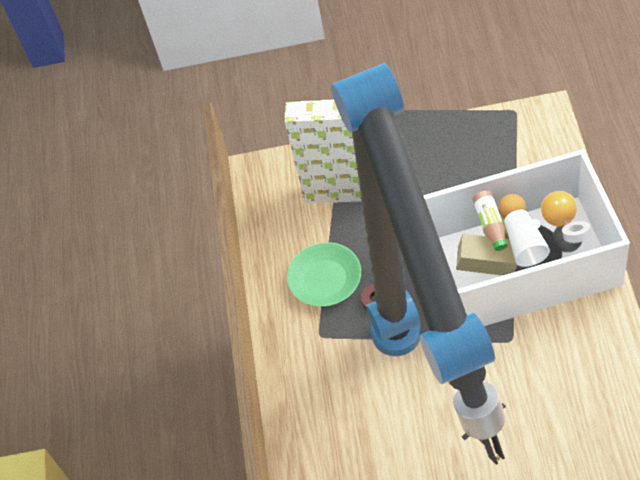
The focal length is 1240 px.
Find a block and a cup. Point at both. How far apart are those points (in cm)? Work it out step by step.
Block: at (484, 256), depth ≈ 268.1 cm
Cup: at (525, 239), depth ≈ 262.3 cm
Offset across the image ≈ 8.7 cm
Depth offset = 268.1 − 262.3 = 5.8 cm
Straight-line distance = √(offset across the image² + depth offset²) = √(8.7² + 5.8²) = 10.5 cm
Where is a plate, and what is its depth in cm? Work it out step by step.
Position in the image: (324, 274)
Edges: (287, 274), (360, 274)
Apparent size = 360 − 287 = 73 px
Physical size ≈ 16.7 cm
Depth = focal length × physical size ÷ apparent size = 1240 × 16.7 ÷ 73 = 283.7 cm
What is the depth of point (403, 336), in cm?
268.5
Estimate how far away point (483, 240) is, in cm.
269.6
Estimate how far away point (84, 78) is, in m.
4.48
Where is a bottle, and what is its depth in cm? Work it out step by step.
Position in the image: (490, 219)
Edges: (480, 192), (501, 249)
Apparent size = √((501 − 480)² + (249 − 192)²) = 61 px
Physical size ≈ 13.8 cm
Depth = focal length × physical size ÷ apparent size = 1240 × 13.8 ÷ 61 = 280.5 cm
